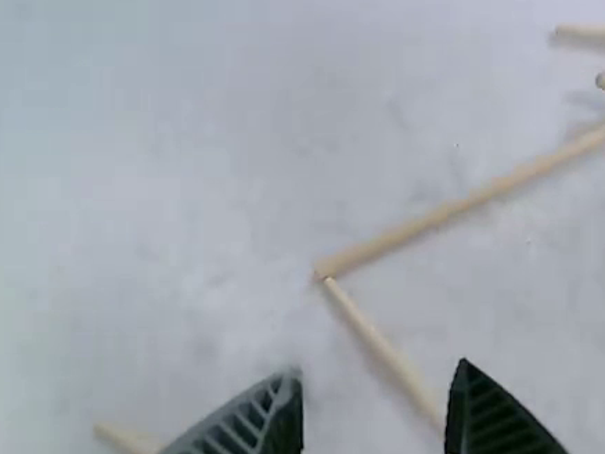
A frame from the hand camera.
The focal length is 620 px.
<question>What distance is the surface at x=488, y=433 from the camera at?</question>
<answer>Around 101 mm</answer>
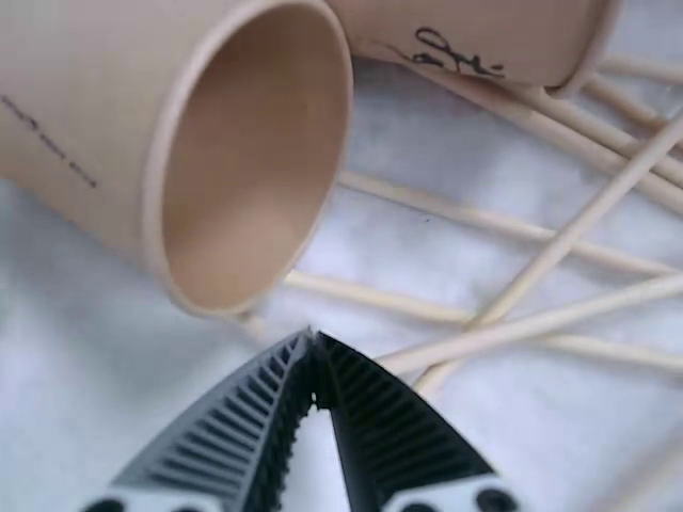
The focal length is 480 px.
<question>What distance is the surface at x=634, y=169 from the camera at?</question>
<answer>Around 140 mm</answer>
